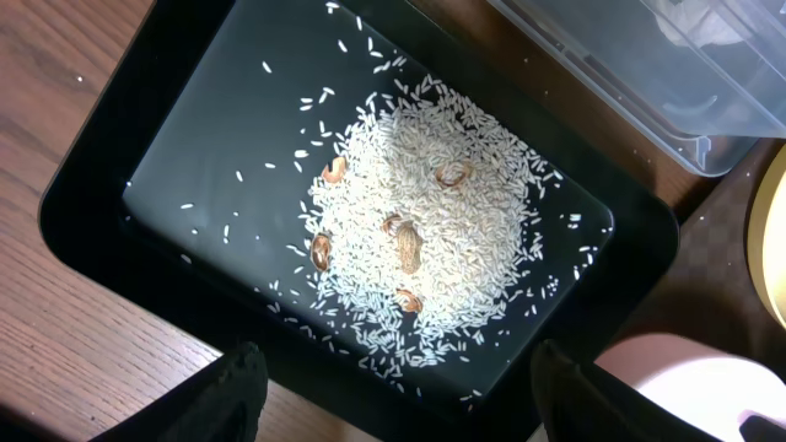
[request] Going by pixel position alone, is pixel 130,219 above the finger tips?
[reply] Yes.
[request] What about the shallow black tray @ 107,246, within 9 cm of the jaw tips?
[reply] No.
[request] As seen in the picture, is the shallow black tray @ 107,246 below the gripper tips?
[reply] No.
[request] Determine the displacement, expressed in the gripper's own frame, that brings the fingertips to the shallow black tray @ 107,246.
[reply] 14.9 cm to the left, 3.0 cm down and 10.7 cm forward.
